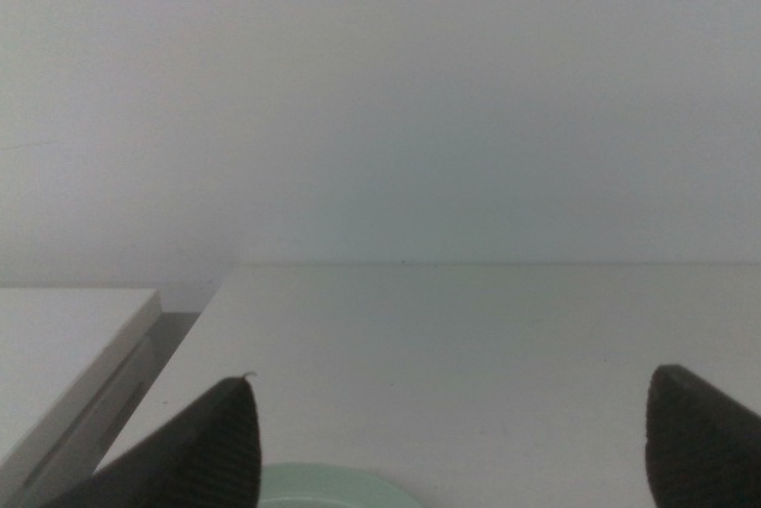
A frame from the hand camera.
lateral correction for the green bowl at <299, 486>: 8 cm to the left
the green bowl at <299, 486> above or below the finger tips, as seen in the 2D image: below
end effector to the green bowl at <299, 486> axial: 20 cm
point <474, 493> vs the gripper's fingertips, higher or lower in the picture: lower
